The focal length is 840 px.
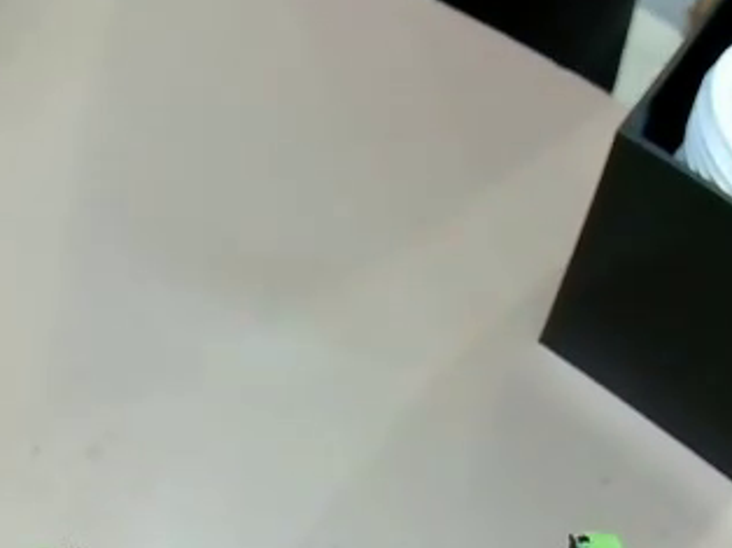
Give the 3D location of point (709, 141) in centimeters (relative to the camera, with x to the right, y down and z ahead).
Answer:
(11.3, -4.4, 26.2)

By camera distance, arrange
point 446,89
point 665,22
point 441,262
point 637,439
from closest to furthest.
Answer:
point 637,439 → point 441,262 → point 446,89 → point 665,22

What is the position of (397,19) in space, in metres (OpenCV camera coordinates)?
(0.020, -0.144, 0.469)

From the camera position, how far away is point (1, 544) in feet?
1.042

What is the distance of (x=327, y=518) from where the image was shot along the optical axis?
1.072 feet

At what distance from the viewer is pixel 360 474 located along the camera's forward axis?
13.22 inches

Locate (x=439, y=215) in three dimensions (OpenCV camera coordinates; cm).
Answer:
(3.5, -2.8, 40.0)

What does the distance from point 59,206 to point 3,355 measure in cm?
8.4

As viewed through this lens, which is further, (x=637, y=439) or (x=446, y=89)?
(x=446, y=89)

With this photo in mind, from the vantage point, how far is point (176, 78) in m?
0.447

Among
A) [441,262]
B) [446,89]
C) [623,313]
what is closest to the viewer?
[623,313]

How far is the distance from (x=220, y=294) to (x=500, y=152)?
0.155m

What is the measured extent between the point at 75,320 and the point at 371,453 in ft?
0.484

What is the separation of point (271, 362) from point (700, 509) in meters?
0.193

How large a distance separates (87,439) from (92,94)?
199 mm

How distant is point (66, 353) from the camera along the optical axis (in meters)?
0.363

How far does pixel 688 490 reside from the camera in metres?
0.331

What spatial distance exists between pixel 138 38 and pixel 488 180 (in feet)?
0.706

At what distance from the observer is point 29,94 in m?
0.444

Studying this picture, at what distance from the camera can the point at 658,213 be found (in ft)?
0.840

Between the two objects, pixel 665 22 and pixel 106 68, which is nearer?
pixel 106 68

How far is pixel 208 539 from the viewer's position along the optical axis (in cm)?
32.2

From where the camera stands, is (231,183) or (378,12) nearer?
(231,183)
